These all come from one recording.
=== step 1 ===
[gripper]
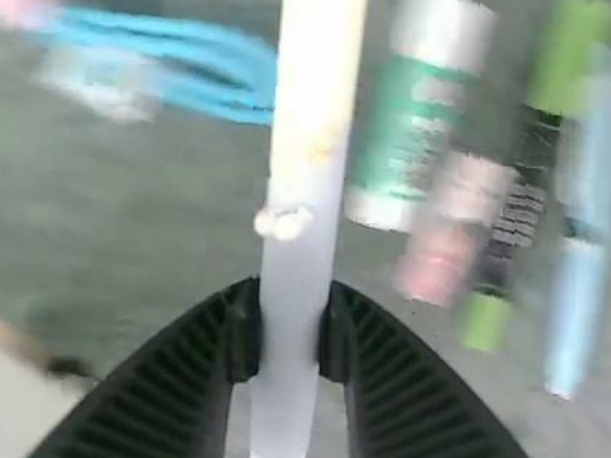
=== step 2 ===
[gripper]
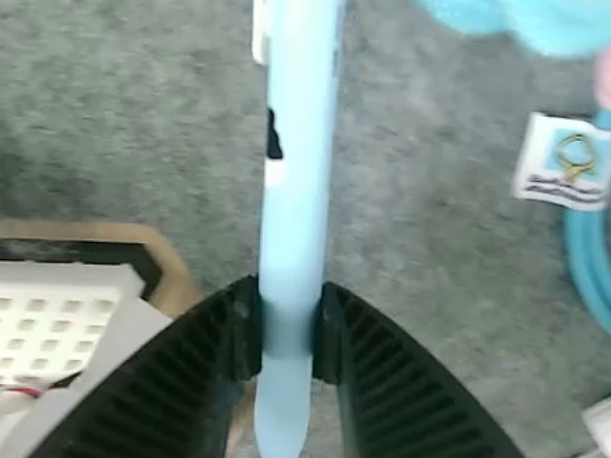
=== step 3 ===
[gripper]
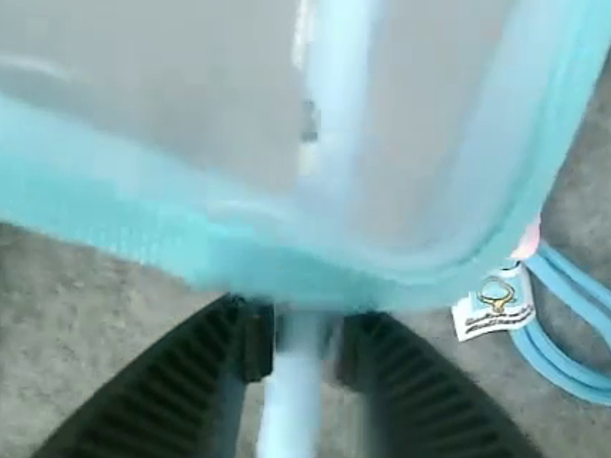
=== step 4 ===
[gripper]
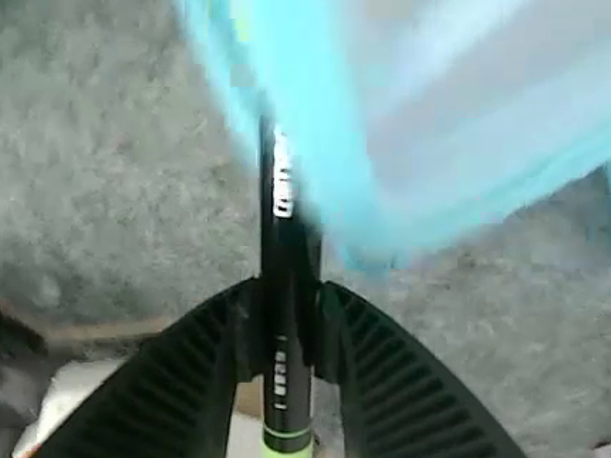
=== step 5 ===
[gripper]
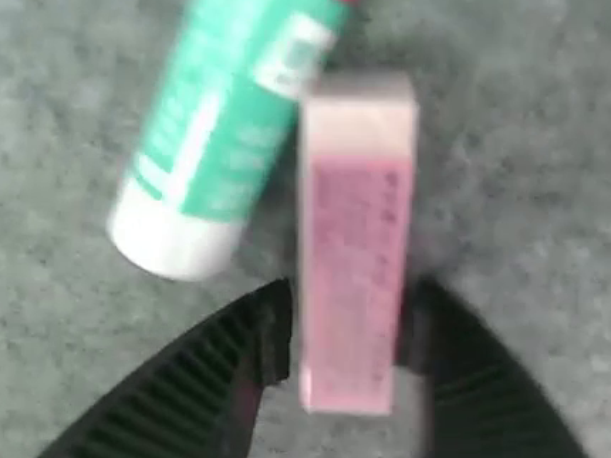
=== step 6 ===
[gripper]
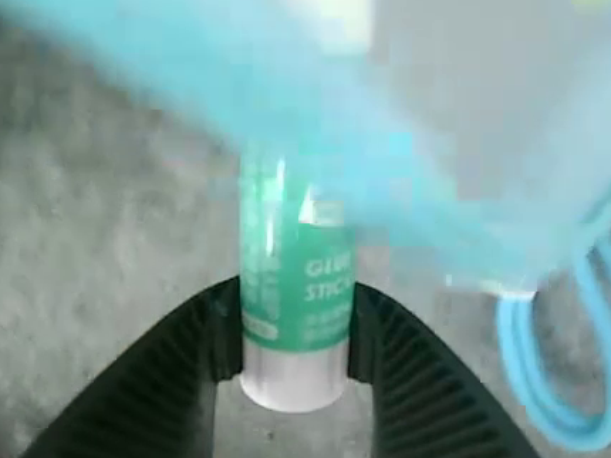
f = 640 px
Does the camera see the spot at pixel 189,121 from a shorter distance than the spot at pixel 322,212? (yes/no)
No.
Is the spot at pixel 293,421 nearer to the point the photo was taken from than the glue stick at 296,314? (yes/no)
No.
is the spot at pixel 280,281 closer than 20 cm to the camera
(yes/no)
Yes.
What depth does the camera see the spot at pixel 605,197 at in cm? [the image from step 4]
Approximately 19.2 cm.
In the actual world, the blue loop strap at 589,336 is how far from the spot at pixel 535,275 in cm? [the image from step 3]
Approximately 3.4 cm.
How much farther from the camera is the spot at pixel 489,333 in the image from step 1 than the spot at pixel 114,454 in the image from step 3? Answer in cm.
17.9 cm.
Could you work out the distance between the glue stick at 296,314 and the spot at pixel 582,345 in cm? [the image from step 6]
Approximately 13.5 cm.
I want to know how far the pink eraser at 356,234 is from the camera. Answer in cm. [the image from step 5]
Approximately 10.0 cm.
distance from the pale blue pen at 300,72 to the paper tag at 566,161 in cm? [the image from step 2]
Approximately 12.4 cm.
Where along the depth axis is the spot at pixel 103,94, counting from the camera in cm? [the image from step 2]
Approximately 19.4 cm.
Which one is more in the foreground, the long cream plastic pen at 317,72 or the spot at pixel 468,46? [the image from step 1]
The long cream plastic pen at 317,72.
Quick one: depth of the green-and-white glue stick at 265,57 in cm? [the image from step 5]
Approximately 9.1 cm.
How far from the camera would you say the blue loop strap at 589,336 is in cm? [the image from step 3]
Approximately 23.1 cm.
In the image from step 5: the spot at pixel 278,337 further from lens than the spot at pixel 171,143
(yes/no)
Yes.
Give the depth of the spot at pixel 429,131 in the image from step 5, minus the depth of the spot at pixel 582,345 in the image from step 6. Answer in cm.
-10.9 cm.
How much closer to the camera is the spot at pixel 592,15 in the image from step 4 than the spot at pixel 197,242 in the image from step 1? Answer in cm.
8.4 cm.
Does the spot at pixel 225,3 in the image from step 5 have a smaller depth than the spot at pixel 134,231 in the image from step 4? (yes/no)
Yes.
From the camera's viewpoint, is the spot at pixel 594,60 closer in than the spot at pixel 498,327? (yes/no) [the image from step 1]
Yes.
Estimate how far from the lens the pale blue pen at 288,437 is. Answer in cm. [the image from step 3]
Approximately 14.4 cm.
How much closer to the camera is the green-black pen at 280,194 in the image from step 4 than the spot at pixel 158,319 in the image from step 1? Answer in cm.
13.1 cm.
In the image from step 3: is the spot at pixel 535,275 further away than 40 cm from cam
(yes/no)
No.
